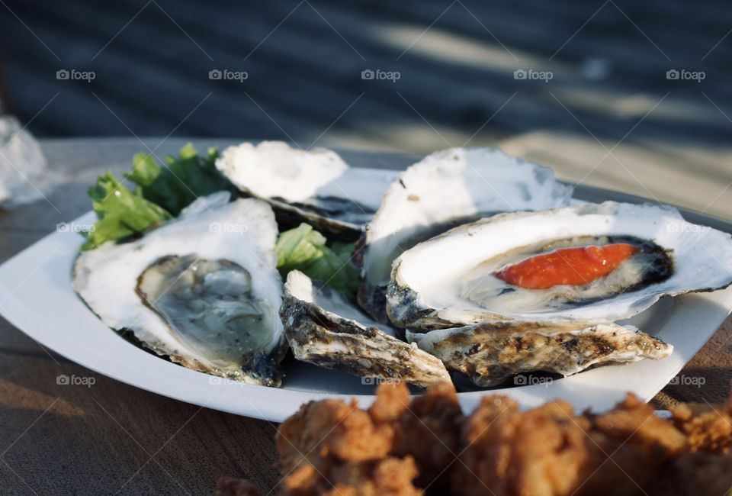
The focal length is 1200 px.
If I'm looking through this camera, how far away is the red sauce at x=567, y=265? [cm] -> It's 34.7 cm away.
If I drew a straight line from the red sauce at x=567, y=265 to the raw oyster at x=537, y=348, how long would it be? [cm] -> About 5.6 cm, straight-line.
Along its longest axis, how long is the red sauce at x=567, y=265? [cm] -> I'd put the red sauce at x=567, y=265 at 4.2 cm.
